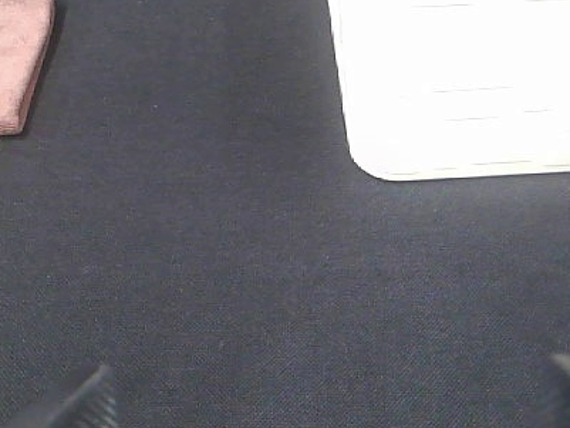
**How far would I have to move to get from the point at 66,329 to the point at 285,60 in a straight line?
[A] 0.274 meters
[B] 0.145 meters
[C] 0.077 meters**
[A]

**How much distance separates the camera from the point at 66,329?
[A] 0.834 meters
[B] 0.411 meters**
[B]

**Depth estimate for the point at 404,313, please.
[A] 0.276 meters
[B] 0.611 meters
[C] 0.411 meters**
[C]

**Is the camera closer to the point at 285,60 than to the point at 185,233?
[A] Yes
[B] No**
[B]

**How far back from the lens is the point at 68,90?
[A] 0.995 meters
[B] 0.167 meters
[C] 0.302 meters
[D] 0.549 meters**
[D]

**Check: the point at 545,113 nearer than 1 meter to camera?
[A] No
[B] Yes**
[B]

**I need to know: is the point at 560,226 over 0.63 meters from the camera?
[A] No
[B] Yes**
[A]

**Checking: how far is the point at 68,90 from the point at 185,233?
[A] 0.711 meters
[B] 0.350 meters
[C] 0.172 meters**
[C]

